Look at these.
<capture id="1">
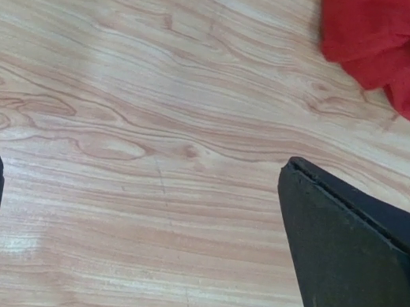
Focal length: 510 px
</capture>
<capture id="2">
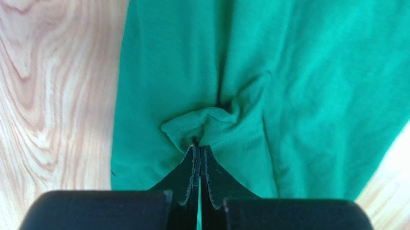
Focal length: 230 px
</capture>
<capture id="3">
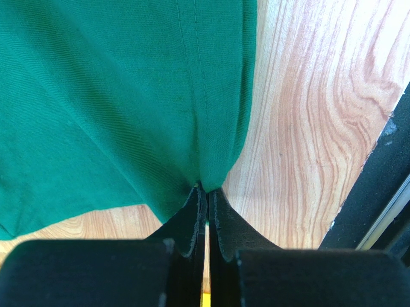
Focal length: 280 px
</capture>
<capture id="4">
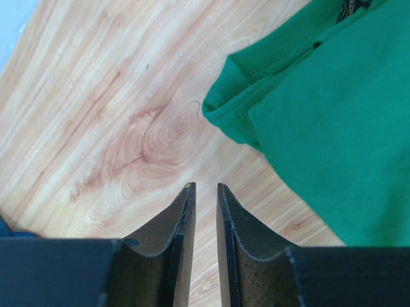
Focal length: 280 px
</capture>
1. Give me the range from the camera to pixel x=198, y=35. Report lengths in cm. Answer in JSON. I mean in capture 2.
{"estimate_cm": 12.6}
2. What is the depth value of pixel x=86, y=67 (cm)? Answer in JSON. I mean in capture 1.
{"estimate_cm": 28.4}
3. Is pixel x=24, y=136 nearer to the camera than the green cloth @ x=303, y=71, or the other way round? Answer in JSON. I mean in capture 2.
{"estimate": "green cloth @ x=303, y=71"}
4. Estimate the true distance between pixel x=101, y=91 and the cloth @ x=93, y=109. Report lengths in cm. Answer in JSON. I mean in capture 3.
{"estimate_cm": 0.9}
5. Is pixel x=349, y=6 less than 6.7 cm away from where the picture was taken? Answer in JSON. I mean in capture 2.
{"estimate": false}
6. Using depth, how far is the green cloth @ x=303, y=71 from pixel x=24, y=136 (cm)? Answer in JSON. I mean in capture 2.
{"estimate_cm": 19.3}
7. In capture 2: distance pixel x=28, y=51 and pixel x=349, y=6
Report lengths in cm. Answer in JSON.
{"estimate_cm": 17.7}
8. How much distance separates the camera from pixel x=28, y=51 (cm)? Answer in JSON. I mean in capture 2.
{"estimate_cm": 13.4}
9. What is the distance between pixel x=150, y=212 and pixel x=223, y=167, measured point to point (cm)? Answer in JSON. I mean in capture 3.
{"estimate_cm": 6.4}
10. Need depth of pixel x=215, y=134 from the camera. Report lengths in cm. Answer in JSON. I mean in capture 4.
{"estimate_cm": 19.0}
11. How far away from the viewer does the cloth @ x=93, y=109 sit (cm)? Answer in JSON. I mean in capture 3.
{"estimate_cm": 12.1}
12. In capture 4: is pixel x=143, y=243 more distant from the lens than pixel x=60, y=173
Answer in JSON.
{"estimate": false}
